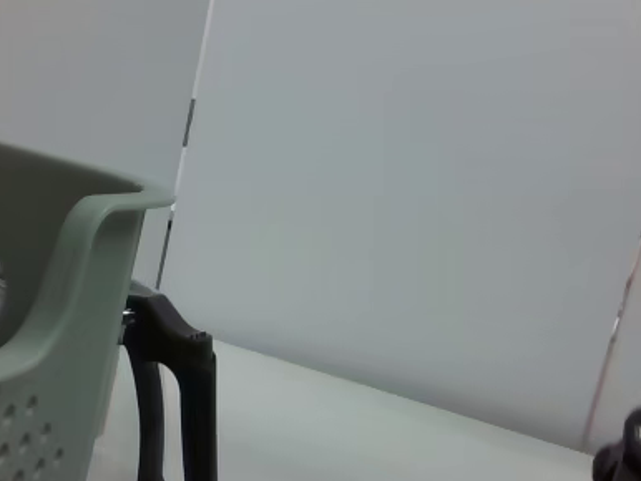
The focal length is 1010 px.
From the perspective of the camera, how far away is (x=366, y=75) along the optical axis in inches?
32.64

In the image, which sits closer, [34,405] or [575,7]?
[34,405]

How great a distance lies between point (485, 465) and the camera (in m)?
0.714

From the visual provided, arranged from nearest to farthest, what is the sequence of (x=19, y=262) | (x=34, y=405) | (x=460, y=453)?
(x=34, y=405)
(x=19, y=262)
(x=460, y=453)

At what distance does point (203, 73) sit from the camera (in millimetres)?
862

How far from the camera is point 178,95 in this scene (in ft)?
2.738

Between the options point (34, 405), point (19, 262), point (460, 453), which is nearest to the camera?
point (34, 405)

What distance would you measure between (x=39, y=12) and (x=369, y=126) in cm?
27.7

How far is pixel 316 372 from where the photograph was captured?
0.848 metres

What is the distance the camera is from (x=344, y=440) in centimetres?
69.4

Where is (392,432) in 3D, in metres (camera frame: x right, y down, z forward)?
(0.052, 0.140, 0.738)

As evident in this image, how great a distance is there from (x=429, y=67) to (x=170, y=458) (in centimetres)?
39.2

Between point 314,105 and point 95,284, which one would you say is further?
point 314,105

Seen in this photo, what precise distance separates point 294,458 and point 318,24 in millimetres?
371

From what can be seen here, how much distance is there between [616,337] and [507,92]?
0.207 meters

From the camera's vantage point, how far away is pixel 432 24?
811 millimetres

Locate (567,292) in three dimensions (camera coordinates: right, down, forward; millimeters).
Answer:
(190, 41, 806)

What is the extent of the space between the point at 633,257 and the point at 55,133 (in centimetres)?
46.3

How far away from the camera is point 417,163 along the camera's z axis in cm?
82.6

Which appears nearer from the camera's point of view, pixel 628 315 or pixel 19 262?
pixel 19 262

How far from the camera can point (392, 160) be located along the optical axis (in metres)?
0.830

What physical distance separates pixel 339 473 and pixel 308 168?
302mm

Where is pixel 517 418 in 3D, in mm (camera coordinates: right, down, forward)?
(157, 144, 826)
